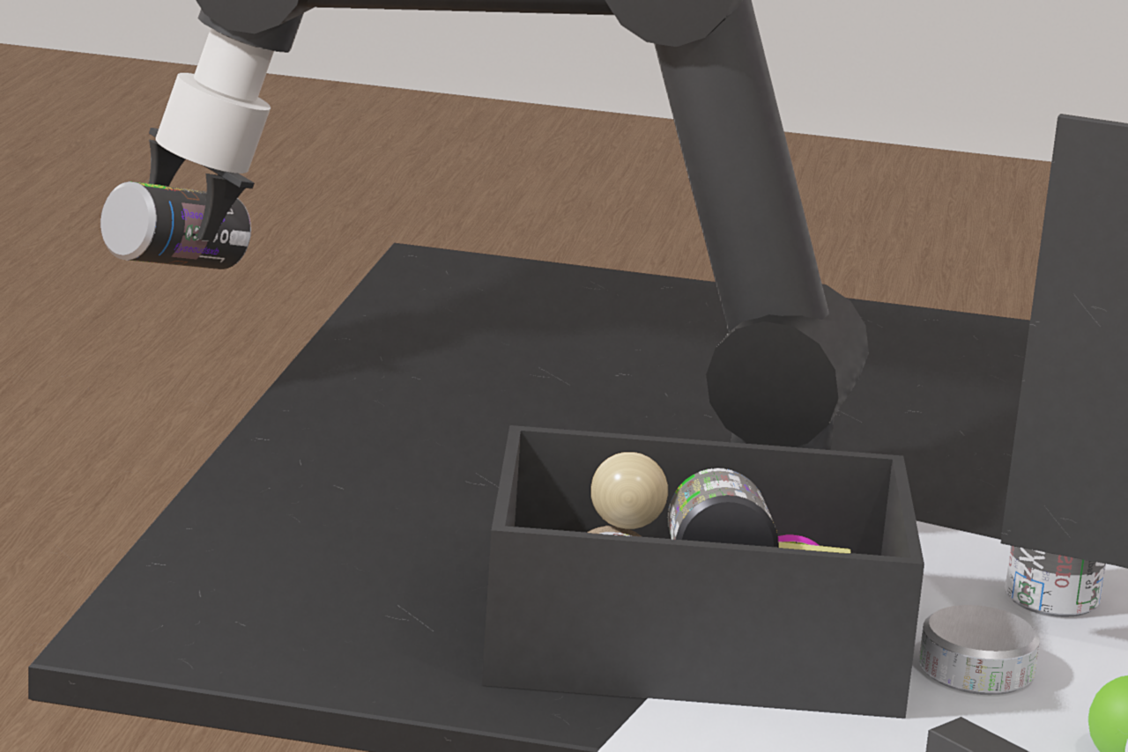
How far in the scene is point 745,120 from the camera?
82.11 inches

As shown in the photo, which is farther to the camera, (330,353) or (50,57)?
(50,57)

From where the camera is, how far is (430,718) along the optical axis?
6.064 feet

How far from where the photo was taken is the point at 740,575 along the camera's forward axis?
1859 millimetres

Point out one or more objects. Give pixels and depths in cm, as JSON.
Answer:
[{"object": "ball", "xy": [629, 490], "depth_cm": 195.5}]

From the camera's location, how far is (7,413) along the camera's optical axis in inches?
175.08

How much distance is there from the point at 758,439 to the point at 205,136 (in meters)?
0.531

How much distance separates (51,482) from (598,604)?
2462 millimetres

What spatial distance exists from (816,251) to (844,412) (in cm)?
314.9

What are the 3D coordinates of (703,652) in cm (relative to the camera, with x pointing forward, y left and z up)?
(188.1, -9.8, -19.4)

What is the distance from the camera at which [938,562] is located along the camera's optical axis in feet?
7.058

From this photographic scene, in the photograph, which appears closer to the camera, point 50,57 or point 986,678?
point 986,678

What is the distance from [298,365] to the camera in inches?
97.52

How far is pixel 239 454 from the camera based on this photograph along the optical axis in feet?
7.440

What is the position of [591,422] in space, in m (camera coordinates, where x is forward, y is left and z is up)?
(2.392, -0.025, -0.041)

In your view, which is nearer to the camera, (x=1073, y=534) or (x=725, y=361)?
(x=1073, y=534)

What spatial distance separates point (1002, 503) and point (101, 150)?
3961 mm

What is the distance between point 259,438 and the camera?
2304mm
